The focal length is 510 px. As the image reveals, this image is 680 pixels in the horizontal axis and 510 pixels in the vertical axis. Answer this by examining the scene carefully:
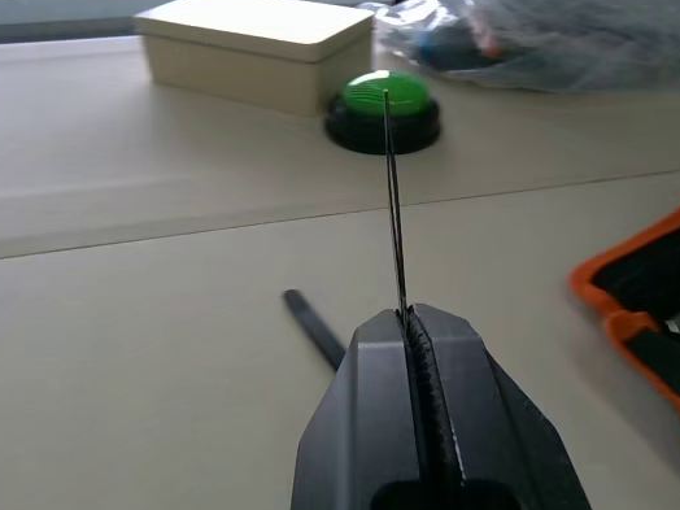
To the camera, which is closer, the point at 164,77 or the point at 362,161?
the point at 362,161

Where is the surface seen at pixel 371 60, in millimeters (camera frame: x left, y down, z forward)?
(-27, -161, 425)

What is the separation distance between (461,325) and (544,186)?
0.850 ft

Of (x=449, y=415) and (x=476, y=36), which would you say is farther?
(x=476, y=36)

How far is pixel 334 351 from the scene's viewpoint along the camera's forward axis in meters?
0.208

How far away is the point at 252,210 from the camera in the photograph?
0.972 feet

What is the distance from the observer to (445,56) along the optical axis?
425 mm

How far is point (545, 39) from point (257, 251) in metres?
0.286

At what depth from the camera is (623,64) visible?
0.400m

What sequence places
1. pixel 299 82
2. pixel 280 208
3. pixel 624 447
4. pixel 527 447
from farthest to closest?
pixel 299 82 > pixel 280 208 > pixel 624 447 > pixel 527 447

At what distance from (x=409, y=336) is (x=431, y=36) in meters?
0.409

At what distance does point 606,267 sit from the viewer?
232 millimetres

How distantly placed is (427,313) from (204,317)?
0.163 metres

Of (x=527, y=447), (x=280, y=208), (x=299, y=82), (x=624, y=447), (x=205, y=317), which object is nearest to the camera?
(x=527, y=447)

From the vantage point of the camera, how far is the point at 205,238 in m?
0.276

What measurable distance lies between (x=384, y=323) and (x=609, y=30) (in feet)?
1.354

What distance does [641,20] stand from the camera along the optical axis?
391mm

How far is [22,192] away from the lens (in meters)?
0.324

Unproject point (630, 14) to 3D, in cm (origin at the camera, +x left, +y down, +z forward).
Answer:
(-22.7, -18.8, 39.1)

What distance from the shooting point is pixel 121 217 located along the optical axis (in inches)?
11.65

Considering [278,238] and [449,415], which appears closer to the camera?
[449,415]

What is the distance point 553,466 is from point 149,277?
228 mm

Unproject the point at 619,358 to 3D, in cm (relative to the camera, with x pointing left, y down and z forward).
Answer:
(-11.5, 4.2, 20.2)
